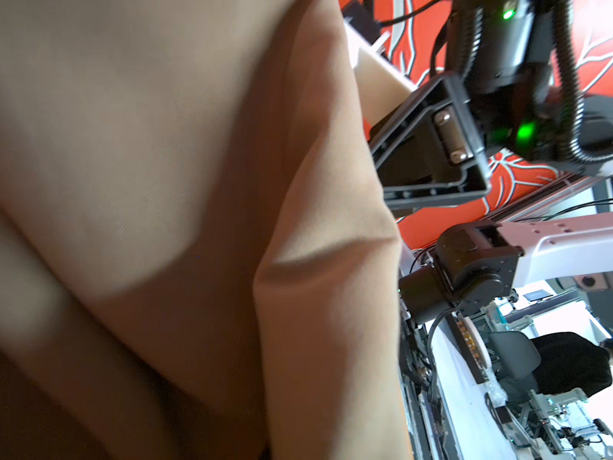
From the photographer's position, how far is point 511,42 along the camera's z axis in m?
0.16

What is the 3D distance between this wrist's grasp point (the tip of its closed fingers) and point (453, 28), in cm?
21.3

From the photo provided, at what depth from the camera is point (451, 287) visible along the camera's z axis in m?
0.29

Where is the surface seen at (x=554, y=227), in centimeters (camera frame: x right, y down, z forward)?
(28.1, -0.3, 27.2)

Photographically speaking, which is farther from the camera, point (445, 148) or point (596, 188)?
point (596, 188)

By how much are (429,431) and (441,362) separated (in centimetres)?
17.8

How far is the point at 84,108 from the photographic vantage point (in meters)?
0.06

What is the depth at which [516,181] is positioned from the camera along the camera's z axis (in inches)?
21.95

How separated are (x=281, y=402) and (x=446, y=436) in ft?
1.04

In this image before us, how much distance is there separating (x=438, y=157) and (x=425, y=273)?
8.73 inches

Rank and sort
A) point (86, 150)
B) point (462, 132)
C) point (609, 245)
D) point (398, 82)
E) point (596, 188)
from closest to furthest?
point (86, 150) → point (462, 132) → point (398, 82) → point (609, 245) → point (596, 188)

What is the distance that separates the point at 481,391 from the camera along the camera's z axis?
532 mm

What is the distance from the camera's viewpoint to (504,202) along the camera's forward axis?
588mm

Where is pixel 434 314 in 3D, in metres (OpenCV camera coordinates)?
(0.159, 0.098, 0.312)

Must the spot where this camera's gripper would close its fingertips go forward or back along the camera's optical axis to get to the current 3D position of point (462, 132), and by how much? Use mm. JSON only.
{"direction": "forward", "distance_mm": 31}

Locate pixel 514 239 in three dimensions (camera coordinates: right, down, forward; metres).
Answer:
(0.234, 0.009, 0.274)

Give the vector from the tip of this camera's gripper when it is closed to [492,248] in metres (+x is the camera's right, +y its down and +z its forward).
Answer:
(0.198, -0.029, 0.174)

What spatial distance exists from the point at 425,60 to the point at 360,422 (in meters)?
0.55

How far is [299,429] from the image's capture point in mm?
64

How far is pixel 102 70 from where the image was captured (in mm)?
63

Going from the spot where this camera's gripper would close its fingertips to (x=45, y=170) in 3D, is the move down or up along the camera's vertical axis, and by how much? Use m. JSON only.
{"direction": "up", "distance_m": 0.060}

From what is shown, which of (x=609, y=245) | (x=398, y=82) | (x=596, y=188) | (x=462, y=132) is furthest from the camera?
(x=596, y=188)

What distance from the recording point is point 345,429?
5.5 centimetres

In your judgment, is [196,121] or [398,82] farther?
[398,82]

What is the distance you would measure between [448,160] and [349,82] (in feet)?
0.28

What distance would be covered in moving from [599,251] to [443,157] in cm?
28.2
